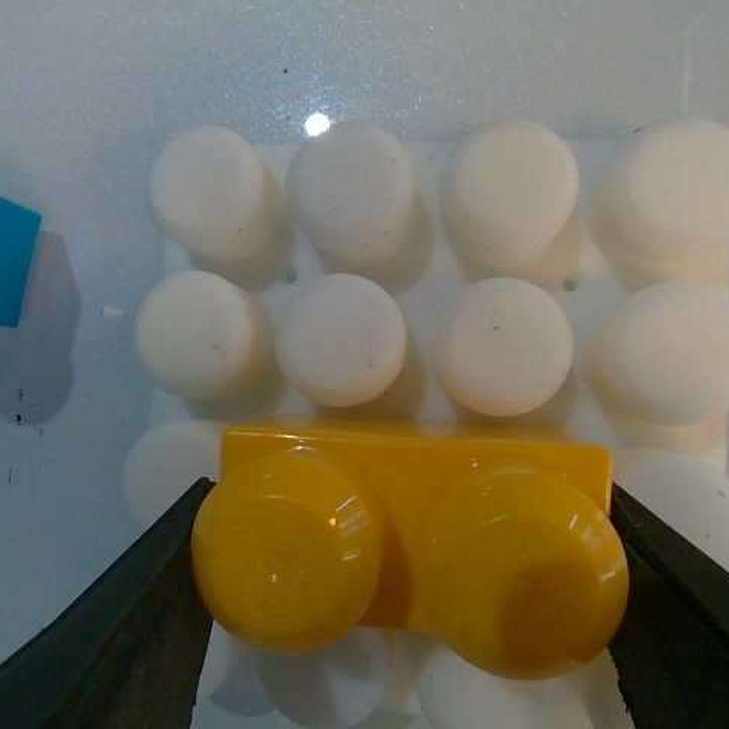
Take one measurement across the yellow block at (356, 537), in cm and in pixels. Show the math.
True size ~ 5.6 cm
Edge pixels: (195, 524), (625, 561)
Size in the image = sqrt((625 - 195)**2 + (561 - 524)**2) = 432 px
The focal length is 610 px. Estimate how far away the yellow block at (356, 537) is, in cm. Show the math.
Depth = focal length * true size / size in the image = 610 * 5.6 / 432 = 7.9 cm
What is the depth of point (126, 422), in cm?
15.7
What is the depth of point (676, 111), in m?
0.14
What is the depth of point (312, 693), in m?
0.12
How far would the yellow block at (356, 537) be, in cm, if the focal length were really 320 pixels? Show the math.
Depth = focal length * true size / size in the image = 320 * 5.6 / 432 = 4.1 cm
